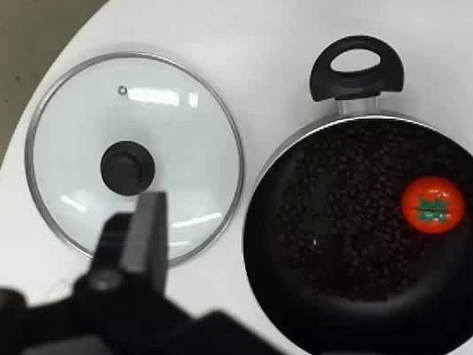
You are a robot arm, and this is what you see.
### Give an estimate of the overall length of the handle at pixel [343, 86].
Around 8.1 centimetres

### Please estimate how far the handle at pixel [343, 86] lies from the lid at pixel [131, 132].
Around 26.7 centimetres

### What's the grasp width for the handle at pixel [343, 86]?
Around 5.6 centimetres

### Verify: width of the red tomato > 10 centimetres? (Y/N)
N

### Tell me how far into the scene the pot at pixel [374, 286] sits, measured from the camera.
Around 71.1 centimetres

### Find the real distance, not the image one, between the red tomato at pixel [433, 205] and the pot at pixel [374, 286].
Around 11.9 centimetres

